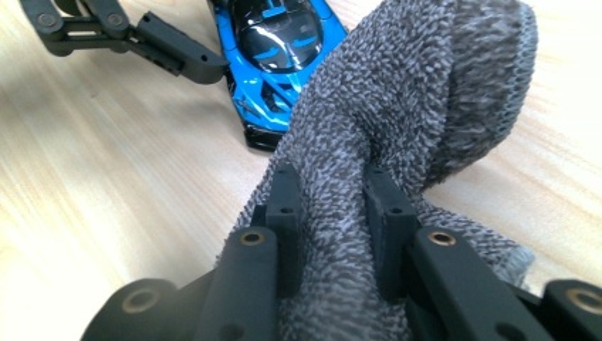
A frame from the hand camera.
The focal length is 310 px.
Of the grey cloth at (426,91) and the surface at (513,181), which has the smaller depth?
The grey cloth at (426,91).
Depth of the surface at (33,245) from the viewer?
~14.8 centimetres.
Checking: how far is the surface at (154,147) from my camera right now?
~16.7 centimetres.
